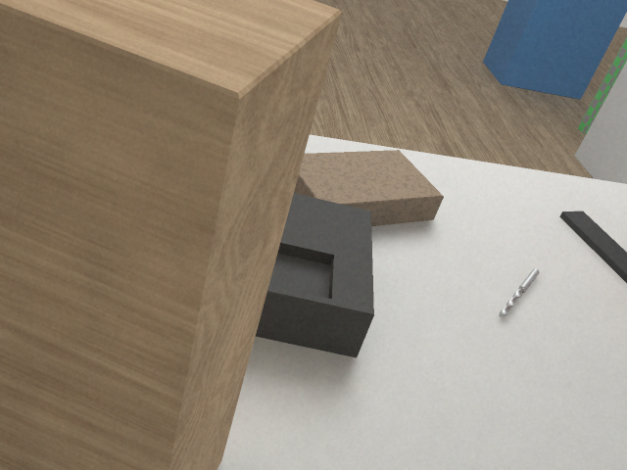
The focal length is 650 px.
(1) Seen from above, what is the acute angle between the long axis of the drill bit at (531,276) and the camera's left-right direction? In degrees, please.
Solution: approximately 54°
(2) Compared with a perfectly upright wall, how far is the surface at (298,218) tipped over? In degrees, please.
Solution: approximately 90°
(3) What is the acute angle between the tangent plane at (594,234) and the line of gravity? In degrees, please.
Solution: approximately 89°
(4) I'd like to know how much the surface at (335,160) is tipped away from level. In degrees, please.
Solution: approximately 0°
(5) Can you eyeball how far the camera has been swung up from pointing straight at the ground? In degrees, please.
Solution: approximately 55°
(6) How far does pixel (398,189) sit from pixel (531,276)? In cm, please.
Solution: approximately 12.0 centimetres
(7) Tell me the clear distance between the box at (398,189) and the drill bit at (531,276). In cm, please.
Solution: approximately 8.5 centimetres
